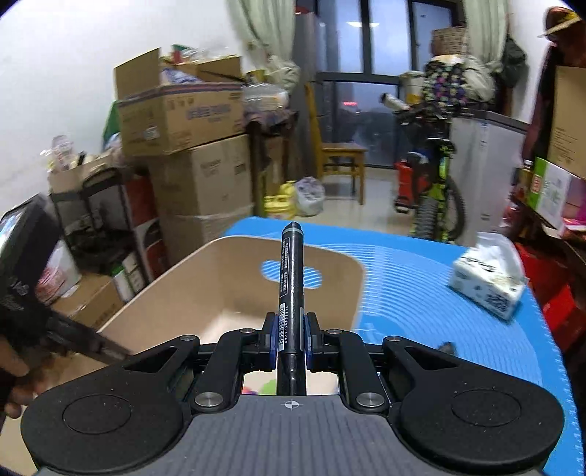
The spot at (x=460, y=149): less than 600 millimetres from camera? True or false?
false

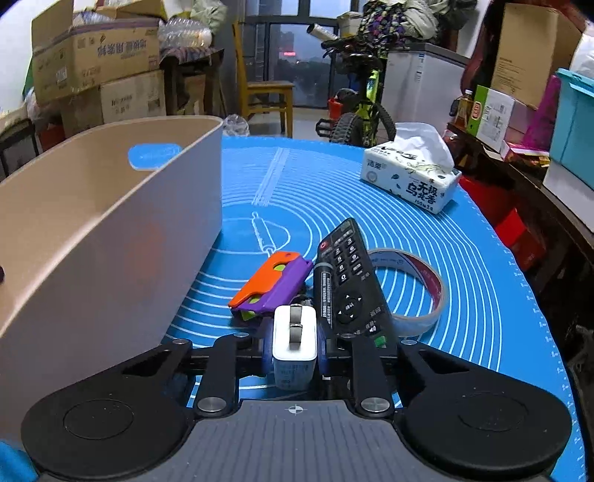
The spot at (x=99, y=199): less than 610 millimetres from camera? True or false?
true

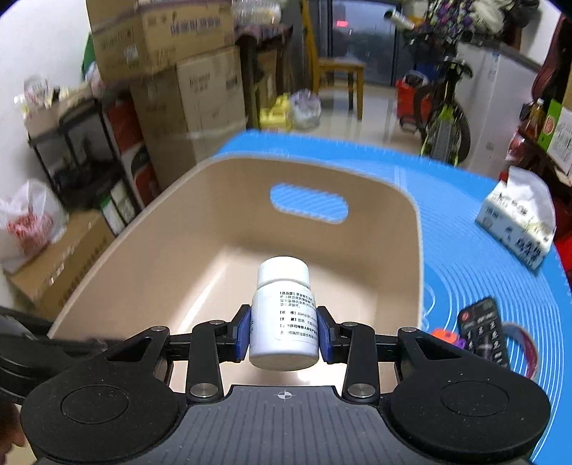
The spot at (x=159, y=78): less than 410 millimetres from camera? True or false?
false

